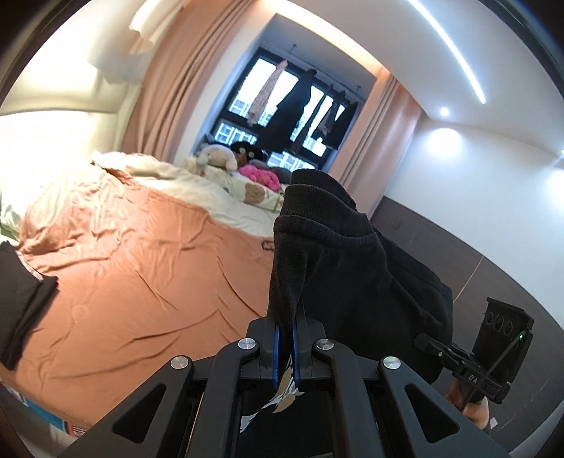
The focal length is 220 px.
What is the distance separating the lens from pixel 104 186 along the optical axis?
683 millimetres

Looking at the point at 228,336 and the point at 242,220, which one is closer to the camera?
the point at 228,336

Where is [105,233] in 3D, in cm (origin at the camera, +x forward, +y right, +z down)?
(59.7, -64.6, -3.9)

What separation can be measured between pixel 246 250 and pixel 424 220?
1610 mm

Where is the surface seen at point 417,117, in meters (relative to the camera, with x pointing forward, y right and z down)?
(1.643, 1.402, -1.327)

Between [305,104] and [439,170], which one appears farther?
[305,104]

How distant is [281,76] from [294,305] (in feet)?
8.438

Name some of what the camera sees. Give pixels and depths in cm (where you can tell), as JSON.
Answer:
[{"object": "black garment", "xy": [352, 274]}, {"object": "window", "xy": [304, 119]}, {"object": "bed", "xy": [141, 267], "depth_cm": 60.7}]

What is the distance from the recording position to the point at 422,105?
1490 millimetres

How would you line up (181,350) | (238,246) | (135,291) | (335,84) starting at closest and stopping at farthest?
1. (181,350)
2. (135,291)
3. (238,246)
4. (335,84)

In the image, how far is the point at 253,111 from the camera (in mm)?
1712

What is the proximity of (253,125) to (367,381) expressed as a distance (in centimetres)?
260.9

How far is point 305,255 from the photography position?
11.1 centimetres

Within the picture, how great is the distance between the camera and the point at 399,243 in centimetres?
186.0

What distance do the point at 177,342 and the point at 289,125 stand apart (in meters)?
2.132

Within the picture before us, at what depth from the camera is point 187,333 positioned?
50.7cm

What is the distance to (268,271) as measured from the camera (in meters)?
0.990

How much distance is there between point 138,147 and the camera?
1.253 meters
